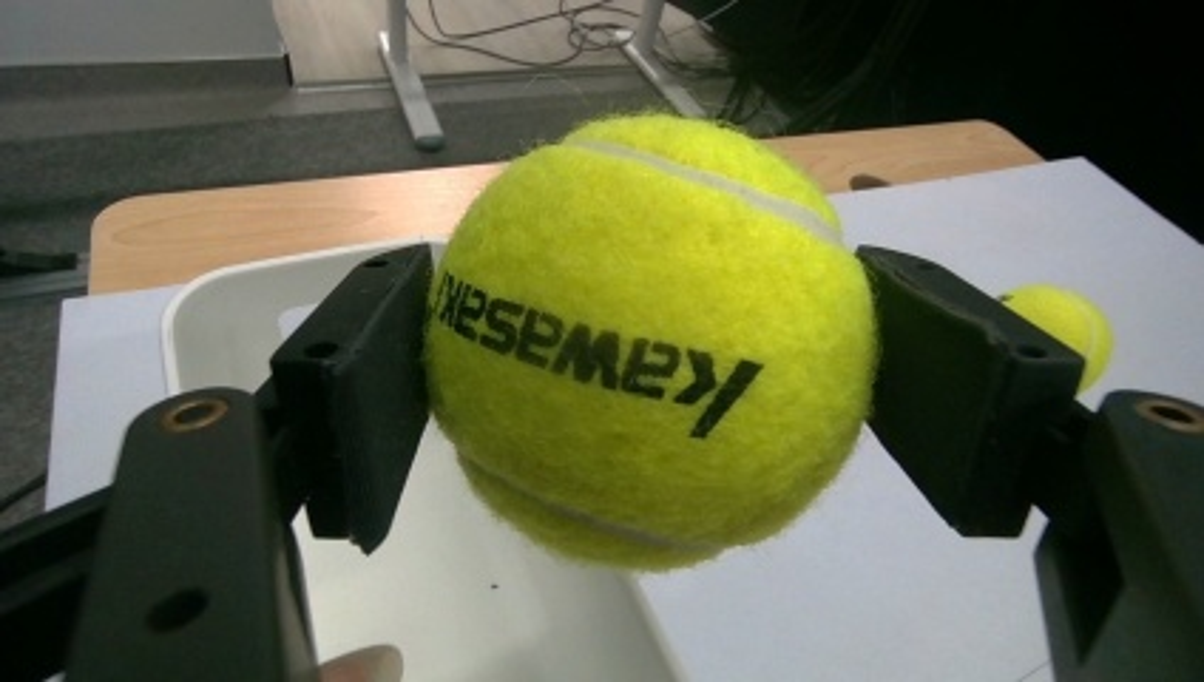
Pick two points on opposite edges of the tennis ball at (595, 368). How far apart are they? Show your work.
Actual size ≈ 6.6 cm
Opposite edges: (448, 439), (846, 250)
Size in pixels = √((846 - 448)² + (439 - 250)²) = 441 px
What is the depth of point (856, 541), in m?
0.28
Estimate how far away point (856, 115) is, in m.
1.61
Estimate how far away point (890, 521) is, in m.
0.29
